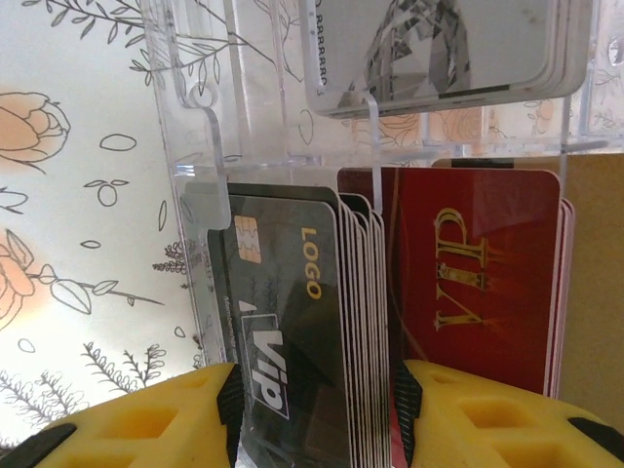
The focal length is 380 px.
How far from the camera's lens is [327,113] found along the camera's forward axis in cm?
9.1

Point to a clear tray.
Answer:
(195, 146)

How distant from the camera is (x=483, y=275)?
77 mm

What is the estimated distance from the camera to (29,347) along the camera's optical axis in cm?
9.7

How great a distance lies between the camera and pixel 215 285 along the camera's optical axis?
10.4cm

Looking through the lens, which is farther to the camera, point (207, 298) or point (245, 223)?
point (207, 298)

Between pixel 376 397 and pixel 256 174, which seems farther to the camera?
pixel 256 174

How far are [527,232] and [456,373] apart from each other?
0.033m

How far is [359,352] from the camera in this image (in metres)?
0.078

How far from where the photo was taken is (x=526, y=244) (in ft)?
0.227

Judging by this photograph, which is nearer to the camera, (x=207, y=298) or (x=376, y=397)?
(x=376, y=397)

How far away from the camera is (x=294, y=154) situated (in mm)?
123

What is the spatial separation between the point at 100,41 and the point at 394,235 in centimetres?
8.6

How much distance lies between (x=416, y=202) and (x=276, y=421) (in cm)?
6.8

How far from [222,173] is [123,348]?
0.058 meters

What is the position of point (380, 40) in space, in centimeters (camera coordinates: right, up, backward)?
(1.3, 3.8, -7.5)

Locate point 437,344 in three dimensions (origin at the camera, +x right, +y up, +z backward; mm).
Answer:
(29, -26, -89)

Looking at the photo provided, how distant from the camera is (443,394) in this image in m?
0.071
